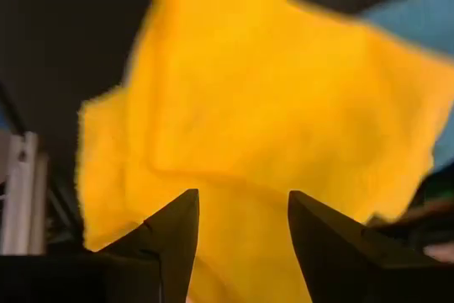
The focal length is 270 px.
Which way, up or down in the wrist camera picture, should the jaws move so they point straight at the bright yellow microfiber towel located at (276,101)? up
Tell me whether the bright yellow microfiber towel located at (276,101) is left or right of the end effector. right
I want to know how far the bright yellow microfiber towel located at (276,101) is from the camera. 155 mm
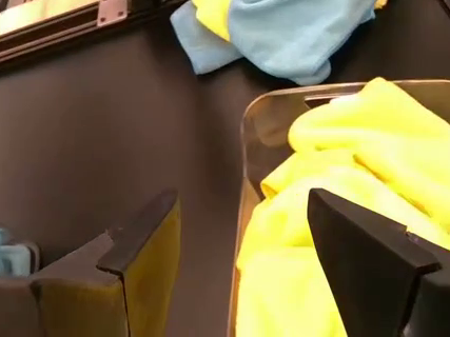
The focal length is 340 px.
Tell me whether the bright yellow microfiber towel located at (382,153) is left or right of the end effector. right
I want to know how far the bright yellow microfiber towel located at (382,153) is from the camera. 217 mm
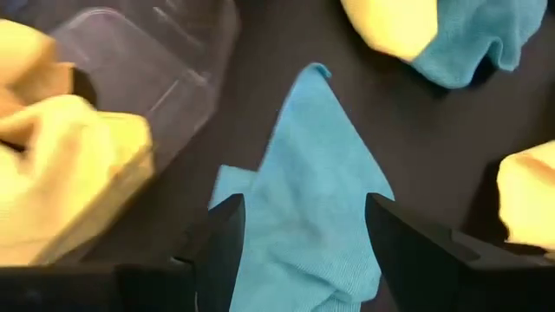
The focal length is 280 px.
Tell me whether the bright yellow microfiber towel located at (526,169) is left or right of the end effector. right
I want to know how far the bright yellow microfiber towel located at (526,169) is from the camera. 272 mm
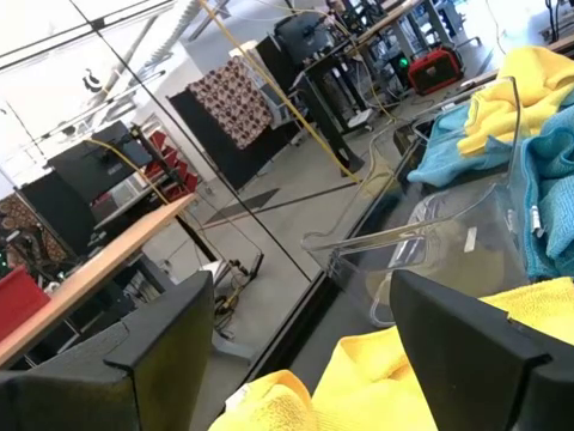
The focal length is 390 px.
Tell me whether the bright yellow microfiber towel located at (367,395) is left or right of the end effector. right
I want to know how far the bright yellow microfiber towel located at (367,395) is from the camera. 255 mm
